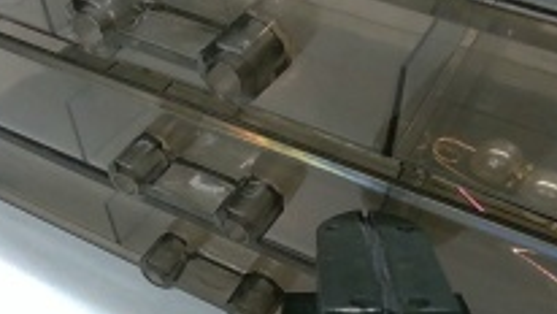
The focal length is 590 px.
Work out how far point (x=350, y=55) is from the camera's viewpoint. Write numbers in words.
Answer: nine centimetres
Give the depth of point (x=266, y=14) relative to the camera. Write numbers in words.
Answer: nine centimetres
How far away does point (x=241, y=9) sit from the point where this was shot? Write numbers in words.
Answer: nine centimetres
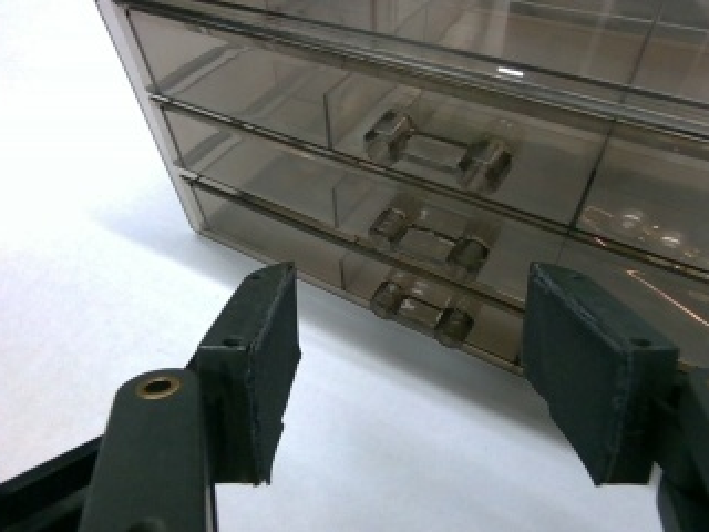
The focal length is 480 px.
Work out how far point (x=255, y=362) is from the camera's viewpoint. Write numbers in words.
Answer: seven centimetres
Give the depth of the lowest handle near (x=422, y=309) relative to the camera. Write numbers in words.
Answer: seventeen centimetres
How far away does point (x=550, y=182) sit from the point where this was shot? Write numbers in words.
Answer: eleven centimetres
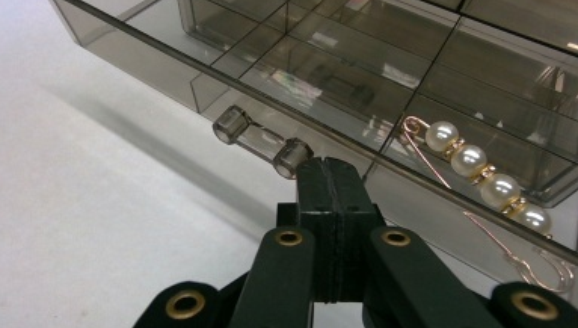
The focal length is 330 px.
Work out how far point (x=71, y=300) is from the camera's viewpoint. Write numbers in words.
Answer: twelve centimetres
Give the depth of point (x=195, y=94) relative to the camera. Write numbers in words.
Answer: twelve centimetres
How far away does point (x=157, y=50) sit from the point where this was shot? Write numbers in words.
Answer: eleven centimetres
